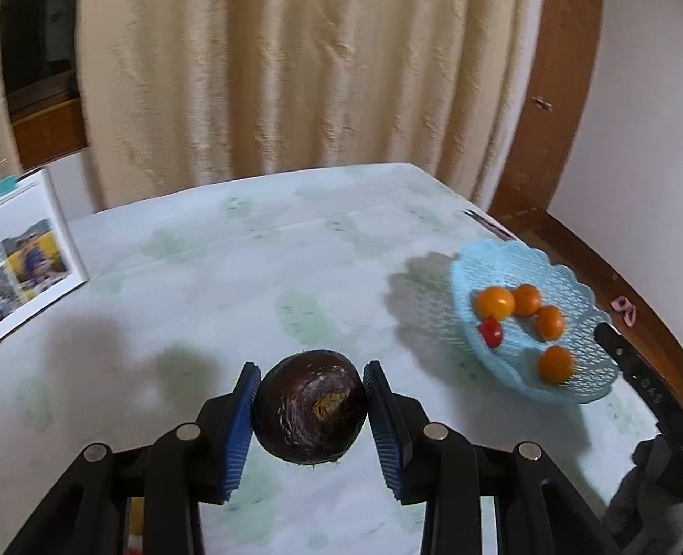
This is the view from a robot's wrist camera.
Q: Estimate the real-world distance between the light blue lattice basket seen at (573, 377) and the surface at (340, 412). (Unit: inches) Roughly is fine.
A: 12 inches
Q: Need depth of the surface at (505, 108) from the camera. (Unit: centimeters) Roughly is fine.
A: 85 centimeters
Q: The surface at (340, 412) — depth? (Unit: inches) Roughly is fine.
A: 4 inches
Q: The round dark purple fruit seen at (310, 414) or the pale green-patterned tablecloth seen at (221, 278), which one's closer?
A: the round dark purple fruit
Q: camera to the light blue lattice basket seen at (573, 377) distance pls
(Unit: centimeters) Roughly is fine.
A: 26 centimeters
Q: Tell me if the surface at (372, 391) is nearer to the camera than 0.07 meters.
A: no
